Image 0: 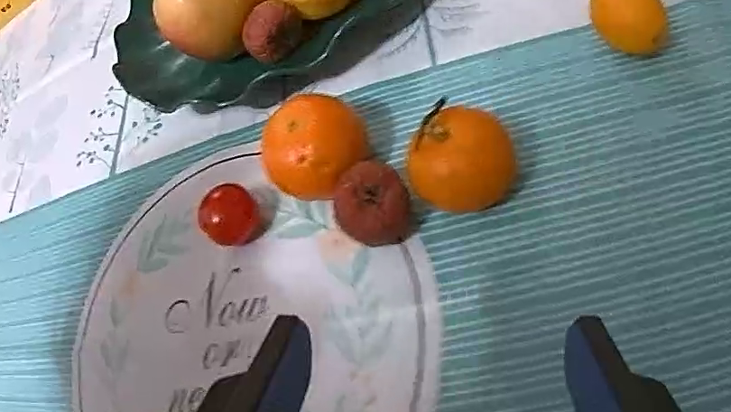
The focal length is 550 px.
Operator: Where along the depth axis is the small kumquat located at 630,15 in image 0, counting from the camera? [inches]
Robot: 8.0
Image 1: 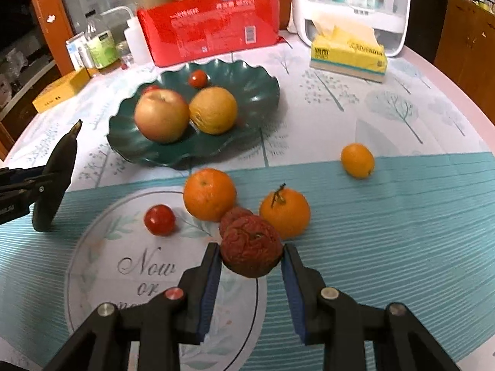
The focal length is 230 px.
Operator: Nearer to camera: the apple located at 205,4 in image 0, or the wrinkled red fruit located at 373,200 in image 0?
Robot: wrinkled red fruit
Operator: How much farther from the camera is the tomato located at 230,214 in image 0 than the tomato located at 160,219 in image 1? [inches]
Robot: 1.6
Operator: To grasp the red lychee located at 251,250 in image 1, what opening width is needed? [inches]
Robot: 1.2
